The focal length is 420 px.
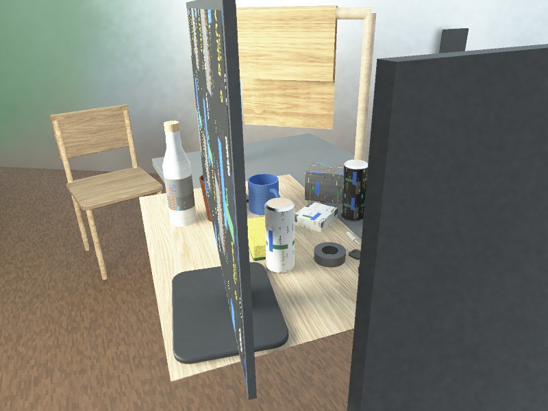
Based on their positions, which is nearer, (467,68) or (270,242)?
(467,68)

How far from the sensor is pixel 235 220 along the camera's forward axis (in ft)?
1.032

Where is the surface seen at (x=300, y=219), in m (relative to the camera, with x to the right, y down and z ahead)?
(0.058, 0.031, 0.921)

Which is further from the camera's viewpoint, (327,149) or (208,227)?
(327,149)

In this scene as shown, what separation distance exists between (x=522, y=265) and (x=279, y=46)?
0.817m

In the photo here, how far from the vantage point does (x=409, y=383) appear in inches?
17.27

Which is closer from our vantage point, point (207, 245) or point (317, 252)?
point (317, 252)

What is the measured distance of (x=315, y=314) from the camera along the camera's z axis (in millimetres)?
667

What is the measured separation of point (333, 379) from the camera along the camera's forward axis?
5.479 feet

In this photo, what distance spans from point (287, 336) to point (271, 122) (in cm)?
73.1

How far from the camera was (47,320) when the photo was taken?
6.618 ft

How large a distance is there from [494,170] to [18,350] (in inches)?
82.78

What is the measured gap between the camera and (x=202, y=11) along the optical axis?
39.3 centimetres

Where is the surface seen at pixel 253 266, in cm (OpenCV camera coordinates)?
(-3.8, 11.3, 77.5)

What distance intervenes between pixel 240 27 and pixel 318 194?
1.570ft

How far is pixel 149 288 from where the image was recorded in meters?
2.238

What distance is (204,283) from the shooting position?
2.390 feet
